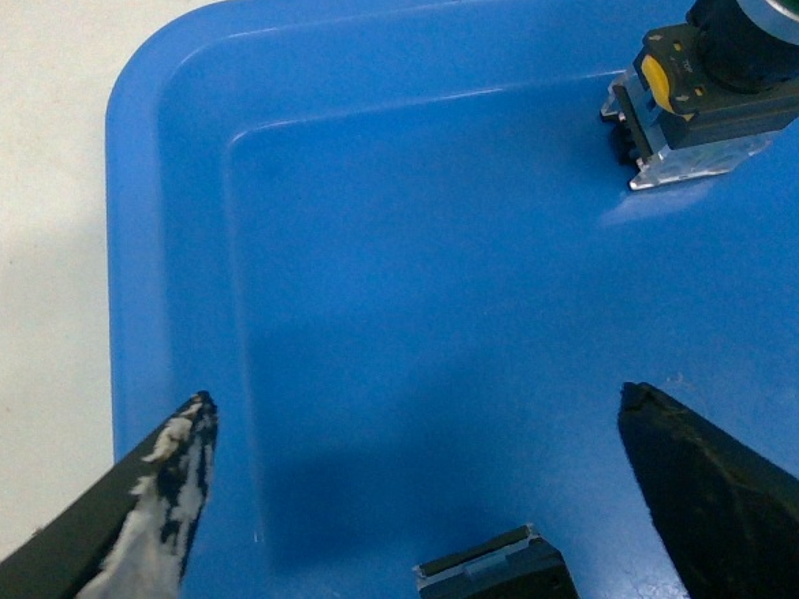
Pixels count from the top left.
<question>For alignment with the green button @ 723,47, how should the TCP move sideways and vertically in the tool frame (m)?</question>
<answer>0.070 m to the right, 0.055 m up</answer>
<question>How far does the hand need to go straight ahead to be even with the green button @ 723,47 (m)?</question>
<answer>Around 0.059 m</answer>
